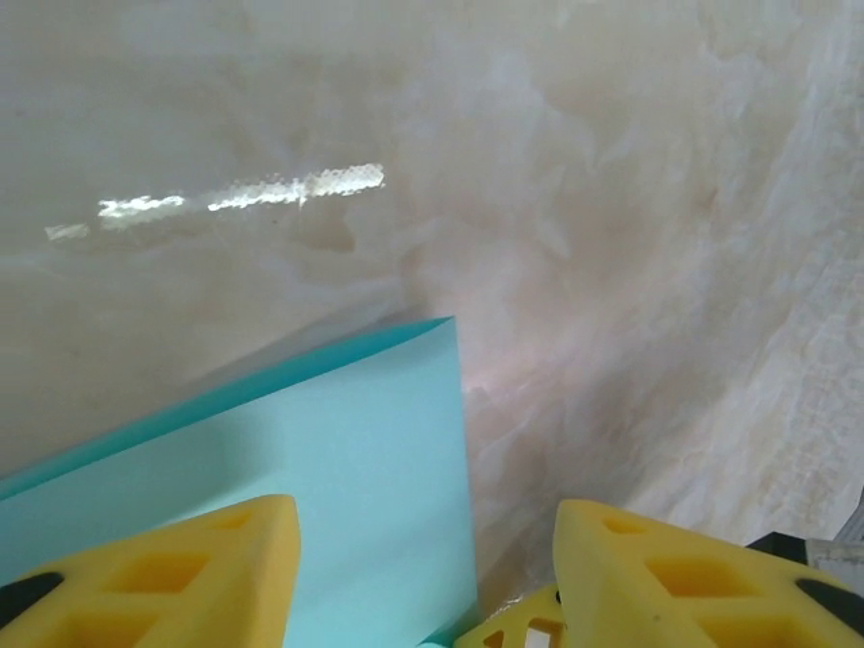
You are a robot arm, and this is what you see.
In gripper-forward terms, how far away is the paper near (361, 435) from the tips?
Options: 1.1in | 0.6in
1.1in
How far across, left or right, is the paper from the jaws, in inches?
Left by 0.6in.
